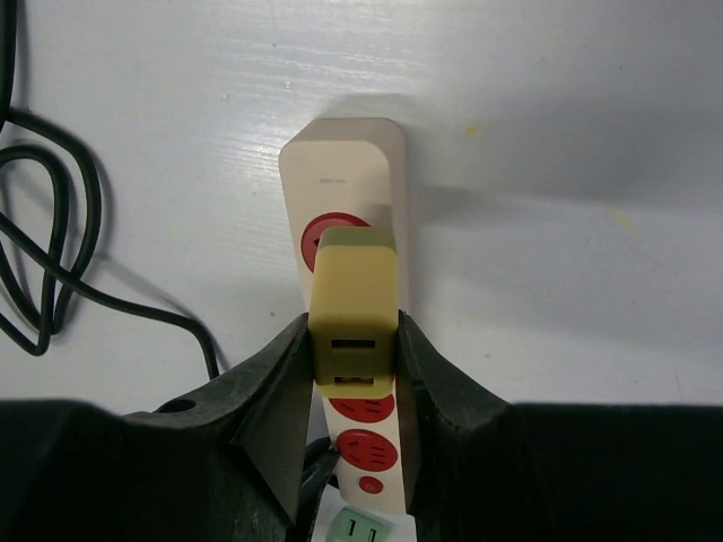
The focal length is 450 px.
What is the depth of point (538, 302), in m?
0.21
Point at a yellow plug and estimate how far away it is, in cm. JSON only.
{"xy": [353, 298], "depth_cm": 13.1}
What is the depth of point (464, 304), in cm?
22.2
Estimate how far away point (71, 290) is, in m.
0.28
